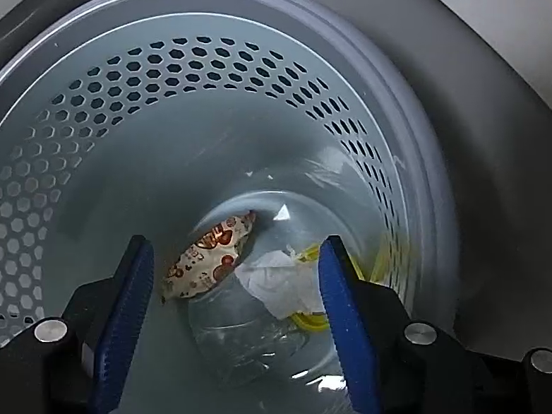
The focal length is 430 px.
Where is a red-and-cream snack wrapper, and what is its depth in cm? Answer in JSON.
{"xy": [207, 250], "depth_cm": 38.7}
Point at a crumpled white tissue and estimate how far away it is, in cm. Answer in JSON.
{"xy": [274, 279], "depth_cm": 35.7}
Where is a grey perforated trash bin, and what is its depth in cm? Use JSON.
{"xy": [64, 120], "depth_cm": 25.9}
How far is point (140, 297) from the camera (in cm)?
9.8
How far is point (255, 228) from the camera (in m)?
0.383
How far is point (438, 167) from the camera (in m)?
0.130
